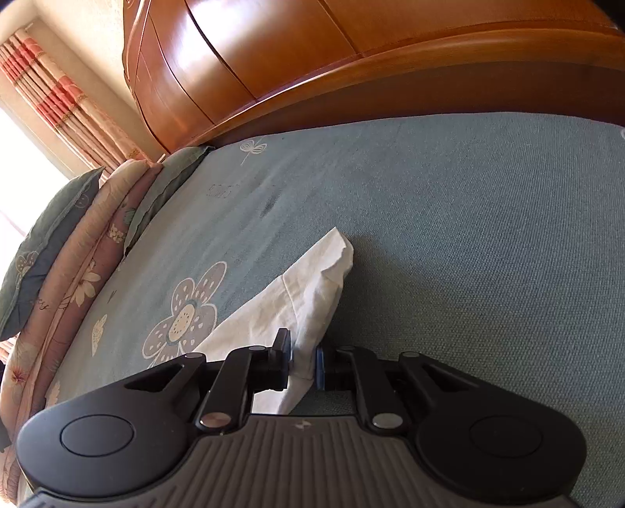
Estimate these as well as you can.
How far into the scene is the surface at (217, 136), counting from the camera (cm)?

65.9 cm.

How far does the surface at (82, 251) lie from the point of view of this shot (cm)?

71.4 cm.

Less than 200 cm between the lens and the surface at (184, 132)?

Yes.

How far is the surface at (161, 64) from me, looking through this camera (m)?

0.567 m.

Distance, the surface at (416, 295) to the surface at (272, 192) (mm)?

213 mm.

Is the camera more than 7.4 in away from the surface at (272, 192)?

Yes.

